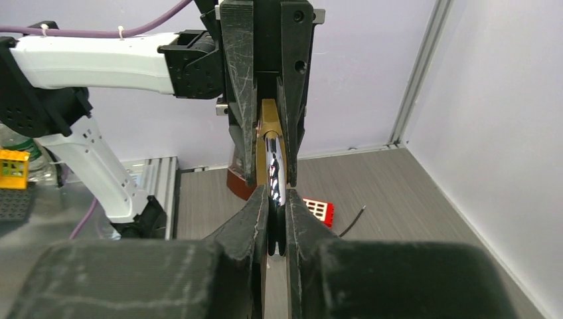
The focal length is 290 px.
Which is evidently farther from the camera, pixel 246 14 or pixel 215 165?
pixel 215 165

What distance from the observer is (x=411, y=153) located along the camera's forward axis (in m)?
0.935

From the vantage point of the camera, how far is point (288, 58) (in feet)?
0.624

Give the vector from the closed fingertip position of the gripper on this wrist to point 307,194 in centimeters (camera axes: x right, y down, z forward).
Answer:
(6.8, 7.2, 60.8)

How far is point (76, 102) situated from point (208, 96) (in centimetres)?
22.2

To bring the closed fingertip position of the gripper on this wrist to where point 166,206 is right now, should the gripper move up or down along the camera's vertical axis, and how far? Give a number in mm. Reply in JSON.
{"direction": "down", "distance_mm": 98}

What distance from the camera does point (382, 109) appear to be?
2.987ft

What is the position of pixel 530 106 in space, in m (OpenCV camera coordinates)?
(0.482, -0.105, 0.554)

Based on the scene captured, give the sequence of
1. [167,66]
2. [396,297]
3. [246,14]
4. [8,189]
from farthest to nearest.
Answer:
1. [8,189]
2. [167,66]
3. [246,14]
4. [396,297]

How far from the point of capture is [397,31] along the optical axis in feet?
2.453

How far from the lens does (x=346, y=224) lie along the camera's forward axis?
27.15 inches

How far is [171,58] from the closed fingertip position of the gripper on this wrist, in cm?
22.0

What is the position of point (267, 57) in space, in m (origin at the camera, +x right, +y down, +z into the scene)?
(-0.011, -0.072, 0.201)

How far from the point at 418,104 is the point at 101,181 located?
845 mm

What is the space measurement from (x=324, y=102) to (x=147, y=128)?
19.97 inches

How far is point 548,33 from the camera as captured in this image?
20.18 inches

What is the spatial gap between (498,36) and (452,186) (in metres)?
0.375

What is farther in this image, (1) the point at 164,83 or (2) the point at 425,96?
(2) the point at 425,96

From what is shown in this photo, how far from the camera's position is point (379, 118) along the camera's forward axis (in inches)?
36.74

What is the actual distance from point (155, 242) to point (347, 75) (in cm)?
83.3

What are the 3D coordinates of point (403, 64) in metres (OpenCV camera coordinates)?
(0.346, -0.275, 0.817)

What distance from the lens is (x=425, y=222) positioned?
27.37 inches

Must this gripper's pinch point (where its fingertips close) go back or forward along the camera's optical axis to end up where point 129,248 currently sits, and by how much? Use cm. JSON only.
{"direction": "back", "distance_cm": 11.6}

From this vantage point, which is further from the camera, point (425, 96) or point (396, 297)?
point (425, 96)

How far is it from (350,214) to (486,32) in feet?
1.668

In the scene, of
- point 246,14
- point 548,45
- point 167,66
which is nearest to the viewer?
point 246,14

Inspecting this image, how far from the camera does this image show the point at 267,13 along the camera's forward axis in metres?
0.190
